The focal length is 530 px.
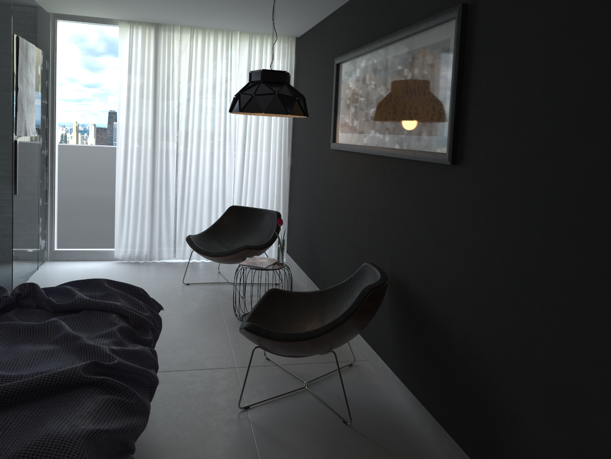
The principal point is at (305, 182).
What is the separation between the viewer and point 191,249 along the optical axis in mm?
5702

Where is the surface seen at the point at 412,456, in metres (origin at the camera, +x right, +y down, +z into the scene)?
(0.49, 1.25, 2.41)

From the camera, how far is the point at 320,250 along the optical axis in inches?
182

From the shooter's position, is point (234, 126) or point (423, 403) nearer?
point (423, 403)

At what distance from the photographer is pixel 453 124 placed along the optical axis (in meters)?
2.41

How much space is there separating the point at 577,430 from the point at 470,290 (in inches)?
28.1

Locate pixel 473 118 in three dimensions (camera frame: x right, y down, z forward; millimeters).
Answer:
(735, -279, 2308)

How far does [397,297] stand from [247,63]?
346 cm

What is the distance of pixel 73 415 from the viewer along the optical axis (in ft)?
5.43

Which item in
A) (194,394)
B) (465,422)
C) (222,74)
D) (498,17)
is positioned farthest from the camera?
(222,74)

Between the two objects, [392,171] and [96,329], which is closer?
[96,329]

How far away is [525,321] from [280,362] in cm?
181

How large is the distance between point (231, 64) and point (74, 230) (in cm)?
241

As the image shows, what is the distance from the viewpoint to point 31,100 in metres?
4.64

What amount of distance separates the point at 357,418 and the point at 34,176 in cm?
372

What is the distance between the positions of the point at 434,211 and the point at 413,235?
0.90 ft

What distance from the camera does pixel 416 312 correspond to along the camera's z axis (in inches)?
110

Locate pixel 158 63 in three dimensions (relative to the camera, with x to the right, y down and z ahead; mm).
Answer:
(-1524, -1234, 5460)

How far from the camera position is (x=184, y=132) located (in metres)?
5.61

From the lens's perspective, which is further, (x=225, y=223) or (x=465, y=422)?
(x=225, y=223)

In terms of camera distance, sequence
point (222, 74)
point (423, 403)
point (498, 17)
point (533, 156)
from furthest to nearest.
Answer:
point (222, 74) → point (423, 403) → point (498, 17) → point (533, 156)

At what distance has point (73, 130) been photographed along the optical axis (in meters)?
5.44

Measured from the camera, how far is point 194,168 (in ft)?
18.6
